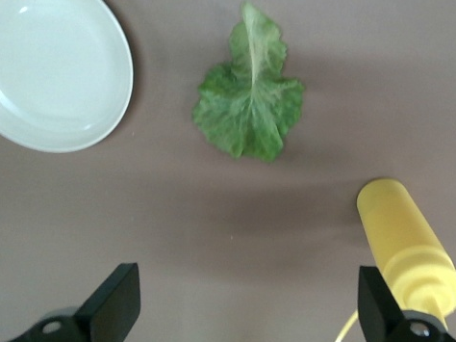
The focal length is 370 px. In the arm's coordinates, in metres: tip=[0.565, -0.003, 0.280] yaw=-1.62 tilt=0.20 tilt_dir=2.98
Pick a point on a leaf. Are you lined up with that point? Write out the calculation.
Leaf: pixel (248, 108)
Spot straight below the gripper: (270, 119)
Gap right in the picture ≈ -0.025 m
Gap up in the picture ≈ 0.013 m
Picture right, in the arm's axes = (cos(yaw), sin(yaw)) = (cos(-1.62), sin(-1.62)) = (-0.049, -0.999)
Picture up, in the arm's axes = (-sin(yaw), cos(yaw)) = (0.999, -0.049)
Move = gap right * picture right + gap up * picture up = -0.025 * (-0.049, -0.999) + 0.013 * (0.999, -0.049) = (0.014, 0.024) m
Target = tip + move = (0.565, -0.003) + (0.014, 0.024) = (0.579, 0.021) m
Distance to move = sqrt(0.014^2 + 0.024^2) = 0.028 m
Lined up (within 0.02 m)? 0.028 >= 0.02, so no
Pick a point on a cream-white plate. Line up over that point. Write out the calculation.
Cream-white plate: pixel (49, 58)
Spot straight below the gripper: (270, 119)
Gap right in the picture ≈ -0.245 m
Gap up in the picture ≈ 0.068 m
Picture right, in the arm's axes = (cos(yaw), sin(yaw)) = (cos(-1.62), sin(-1.62)) = (-0.049, -0.999)
Picture up, in the arm's axes = (-sin(yaw), cos(yaw)) = (0.999, -0.049)
Move = gap right * picture right + gap up * picture up = -0.245 * (-0.049, -0.999) + 0.068 * (0.999, -0.049) = (0.080, 0.241) m
Target = tip + move = (0.565, -0.003) + (0.080, 0.241) = (0.645, 0.238) m
Distance to move = sqrt(0.080^2 + 0.241^2) = 0.254 m
Lined up to begin with (within 0.02 m)? 0.254 >= 0.02, so no
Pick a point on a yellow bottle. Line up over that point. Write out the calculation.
Yellow bottle: pixel (415, 265)
Spot straight below the gripper: (270, 119)
Gap right in the picture ≈ 0.121 m
Gap up in the picture ≈ -0.085 m
Picture right, in the arm's axes = (cos(yaw), sin(yaw)) = (cos(-1.62), sin(-1.62)) = (-0.049, -0.999)
Picture up, in the arm's axes = (-sin(yaw), cos(yaw)) = (0.999, -0.049)
Move = gap right * picture right + gap up * picture up = 0.121 * (-0.049, -0.999) + (-0.085) * (0.999, -0.049) = (-0.091, -0.117) m
Target = tip + move = (0.565, -0.003) + (-0.091, -0.117) = (0.474, -0.120) m
Distance to move = sqrt((-0.091)^2 + (-0.117)^2) = 0.148 m
Lined up to begin with (within 0.02 m)? 0.148 >= 0.02, so no
